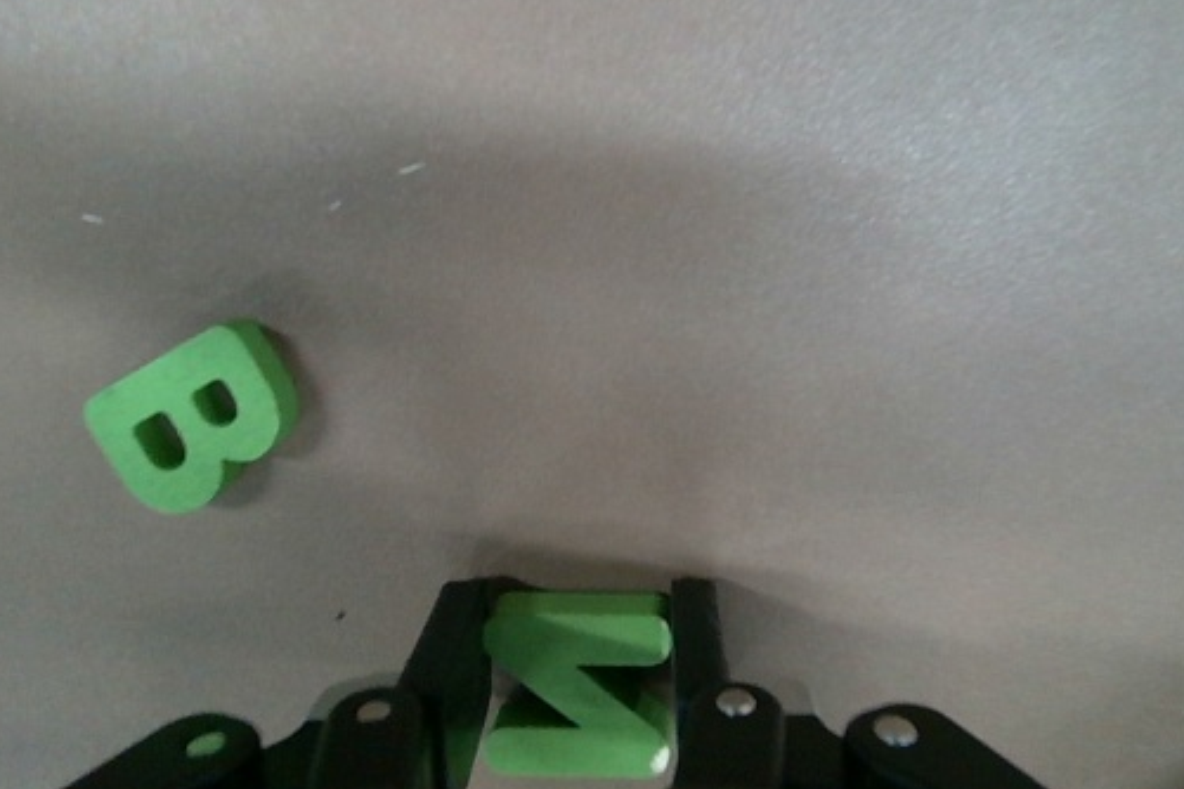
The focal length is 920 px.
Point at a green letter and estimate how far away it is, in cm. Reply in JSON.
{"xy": [209, 407], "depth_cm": 15.1}
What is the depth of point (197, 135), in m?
0.151
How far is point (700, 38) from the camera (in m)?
0.146
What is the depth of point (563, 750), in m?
0.151
